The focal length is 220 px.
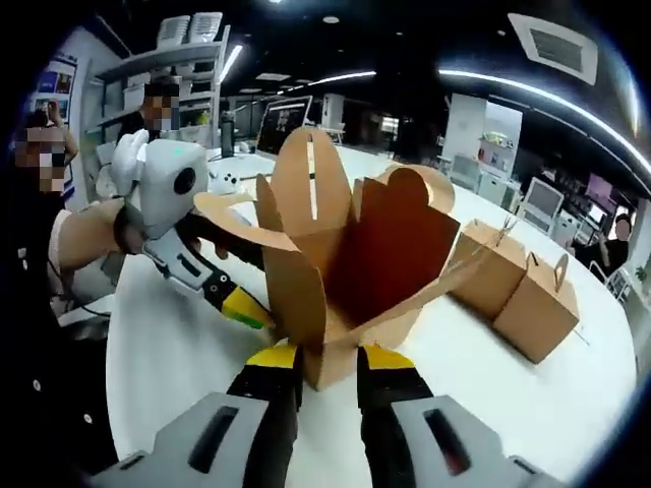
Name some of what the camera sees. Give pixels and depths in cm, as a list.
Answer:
- open brown paper box [304, 305]: 9.9 cm

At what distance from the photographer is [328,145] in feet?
0.49

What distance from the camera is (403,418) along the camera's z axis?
0.05 metres

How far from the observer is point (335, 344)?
0.10 m

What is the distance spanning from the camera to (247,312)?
15.2cm

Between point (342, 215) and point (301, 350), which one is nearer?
point (301, 350)

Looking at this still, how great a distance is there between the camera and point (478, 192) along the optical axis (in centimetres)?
241.4

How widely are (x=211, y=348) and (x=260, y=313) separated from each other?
6.9cm

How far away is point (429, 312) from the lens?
223 millimetres

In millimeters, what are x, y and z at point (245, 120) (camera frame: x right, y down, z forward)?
(-2268, -3349, 4735)

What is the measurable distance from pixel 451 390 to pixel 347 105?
19.599ft

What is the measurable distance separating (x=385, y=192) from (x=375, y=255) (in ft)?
0.18

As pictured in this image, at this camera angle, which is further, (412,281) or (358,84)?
(358,84)

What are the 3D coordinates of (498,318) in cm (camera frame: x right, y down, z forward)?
(21.1, 9.2, 19.5)

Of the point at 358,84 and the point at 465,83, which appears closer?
the point at 465,83

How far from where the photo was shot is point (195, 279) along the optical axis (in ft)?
0.48

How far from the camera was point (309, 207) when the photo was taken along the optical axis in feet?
0.53

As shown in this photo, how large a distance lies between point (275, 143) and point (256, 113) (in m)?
5.40
